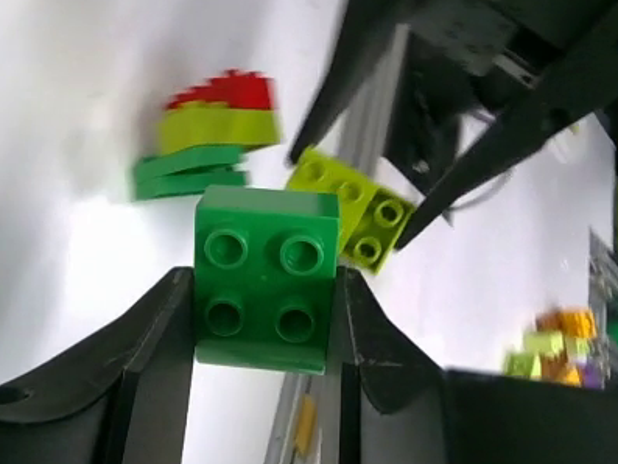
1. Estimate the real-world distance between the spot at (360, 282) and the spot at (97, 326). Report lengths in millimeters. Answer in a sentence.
The direct distance between the spot at (360, 282) and the spot at (97, 326) works out to 226 millimeters.
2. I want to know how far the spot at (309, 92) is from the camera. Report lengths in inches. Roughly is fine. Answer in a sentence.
From the viewpoint of this photo, the spot at (309, 92) is 19 inches away.
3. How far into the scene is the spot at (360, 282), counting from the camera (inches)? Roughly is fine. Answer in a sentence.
Measured from the camera, the spot at (360, 282) is 5 inches away.
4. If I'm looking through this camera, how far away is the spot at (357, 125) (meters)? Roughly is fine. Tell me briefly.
The spot at (357, 125) sits 0.52 meters from the camera.
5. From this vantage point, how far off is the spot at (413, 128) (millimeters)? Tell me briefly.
The depth of the spot at (413, 128) is 566 millimeters.
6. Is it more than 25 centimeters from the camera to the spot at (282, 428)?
Yep.
